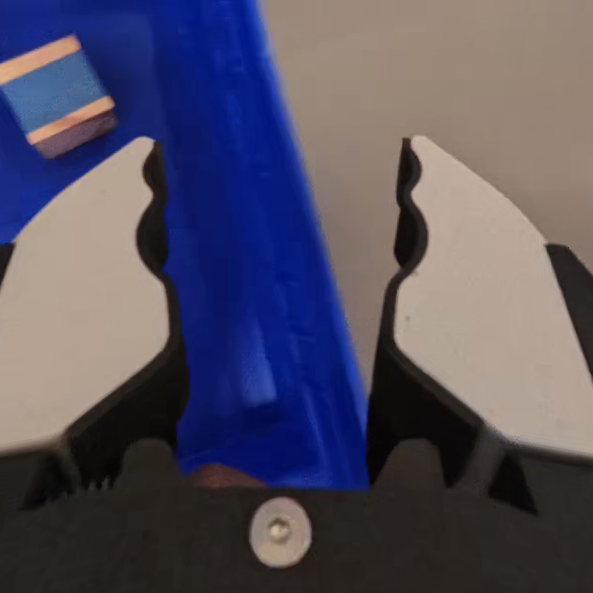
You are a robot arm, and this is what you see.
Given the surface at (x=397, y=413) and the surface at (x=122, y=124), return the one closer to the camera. surface at (x=397, y=413)
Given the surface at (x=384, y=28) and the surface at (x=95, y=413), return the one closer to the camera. surface at (x=95, y=413)
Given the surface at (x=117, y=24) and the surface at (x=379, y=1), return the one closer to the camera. surface at (x=117, y=24)
